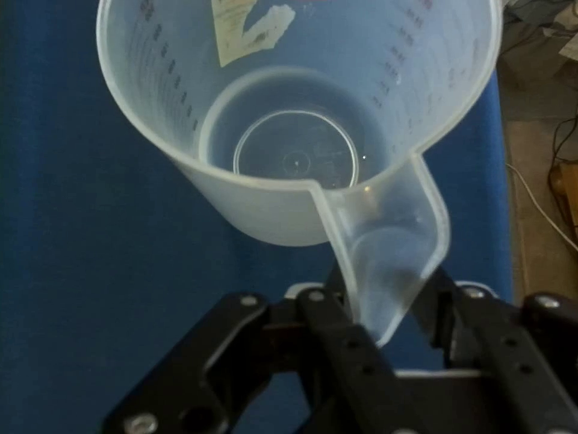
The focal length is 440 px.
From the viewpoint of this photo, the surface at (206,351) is 10.1 centimeters away.
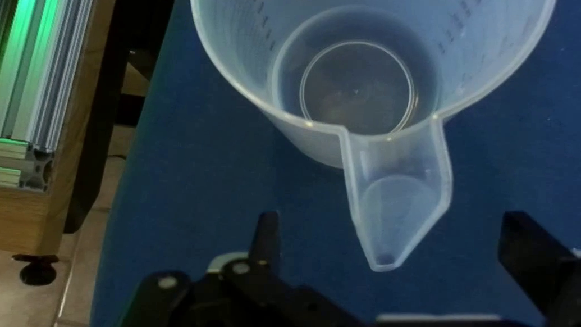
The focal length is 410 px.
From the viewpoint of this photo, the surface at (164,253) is 25.2 centimeters away.
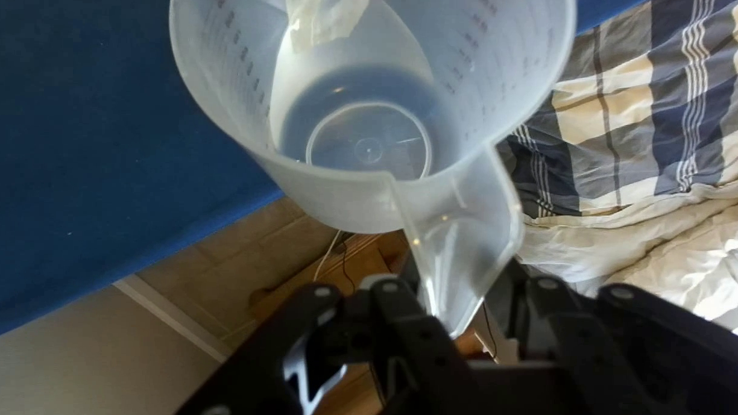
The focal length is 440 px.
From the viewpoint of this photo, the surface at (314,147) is 25.3 centimeters away.
